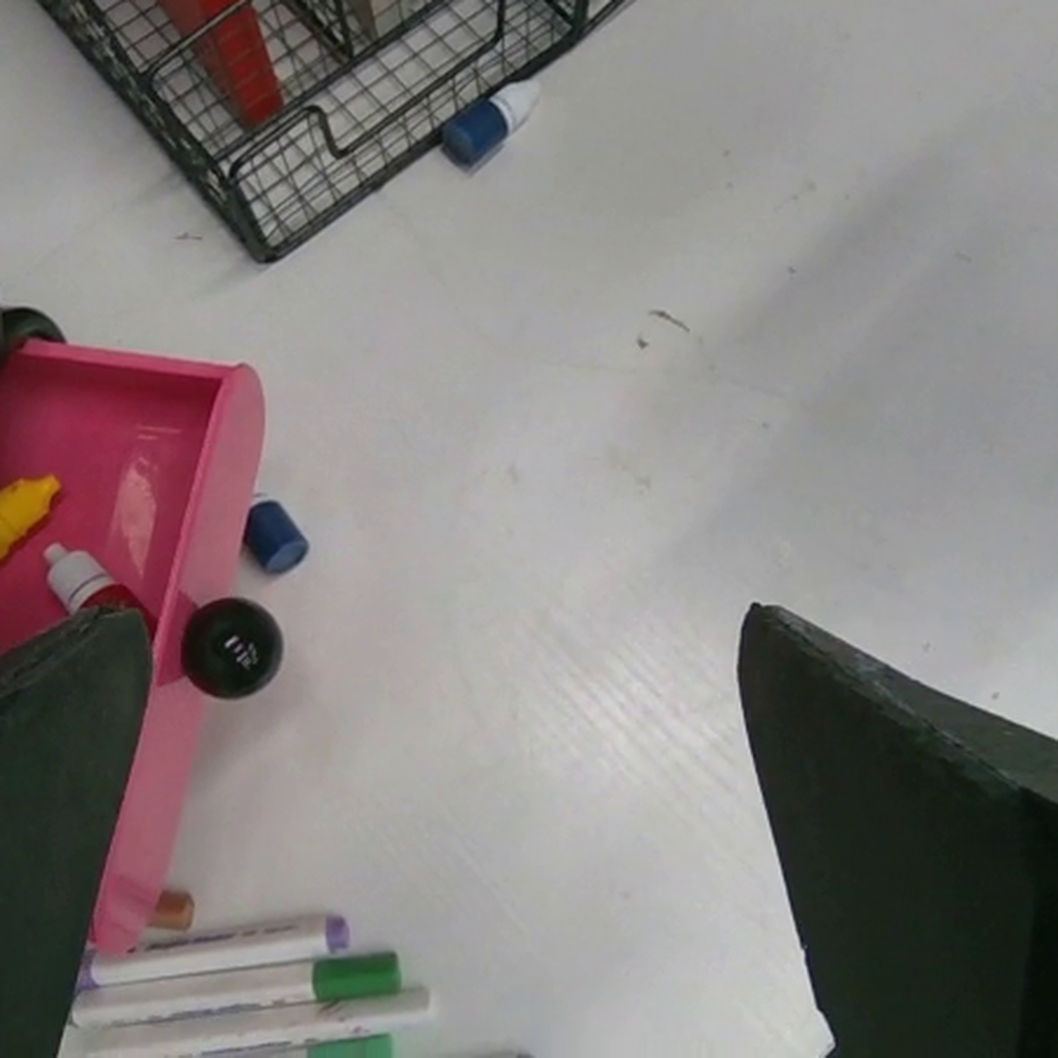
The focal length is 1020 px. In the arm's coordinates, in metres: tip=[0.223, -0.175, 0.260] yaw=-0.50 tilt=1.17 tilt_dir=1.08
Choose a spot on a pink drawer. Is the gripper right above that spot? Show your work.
Pink drawer: pixel (125, 484)
Spot straight below the gripper: (463, 743)
Offset right in the picture ≈ -0.111 m
Offset up in the picture ≈ 0.078 m
Picture right, in the arm's axes = (cos(yaw), sin(yaw)) = (cos(-0.50), sin(-0.50)) = (0.878, -0.479)
Picture up, in the arm's axes = (-sin(yaw), cos(yaw)) = (0.479, 0.878)
Move = offset right · picture right + offset up · picture up = -0.111 · (0.878, -0.479) + 0.078 · (0.479, 0.878) = (-0.060, 0.122) m
Goal = tip + move = (0.223, -0.175) + (-0.060, 0.122) = (0.163, -0.053) m
Distance to move = √((-0.060)² + 0.122²) = 0.136 m
Lined up (within 0.02 m)? 0.136 ≥ 0.02, so no
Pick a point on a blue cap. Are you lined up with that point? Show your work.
Blue cap: pixel (275, 538)
Spot straight below the gripper: (463, 743)
Offset right in the picture ≈ -0.072 m
Offset up in the picture ≈ 0.076 m
Picture right, in the arm's axes = (cos(yaw), sin(yaw)) = (cos(-0.50), sin(-0.50)) = (0.878, -0.479)
Picture up, in the arm's axes = (-sin(yaw), cos(yaw)) = (0.479, 0.878)
Move = offset right · picture right + offset up · picture up = -0.072 · (0.878, -0.479) + 0.076 · (0.479, 0.878) = (-0.027, 0.101) m
Goal = tip + move = (0.223, -0.175) + (-0.027, 0.101) = (0.196, -0.074) m
Distance to move = √((-0.027)² + 0.101²) = 0.105 m
Lined up (within 0.02 m)? 0.105 ≥ 0.02, so no
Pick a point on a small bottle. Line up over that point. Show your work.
Small bottle: pixel (73, 573)
Spot straight below the gripper: (463, 743)
Offset right in the picture ≈ -0.121 m
Offset up in the picture ≈ 0.046 m
Picture right, in the arm's axes = (cos(yaw), sin(yaw)) = (cos(-0.50), sin(-0.50)) = (0.878, -0.479)
Picture up, in the arm's axes = (-sin(yaw), cos(yaw)) = (0.479, 0.878)
Move = offset right · picture right + offset up · picture up = -0.121 · (0.878, -0.479) + 0.046 · (0.479, 0.878) = (-0.084, 0.098) m
Goal = tip + move = (0.223, -0.175) + (-0.084, 0.098) = (0.139, -0.077) m
Distance to move = √((-0.084)² + 0.098²) = 0.129 m
Lined up already (within 0.02 m)? 0.129 ≥ 0.02, so no
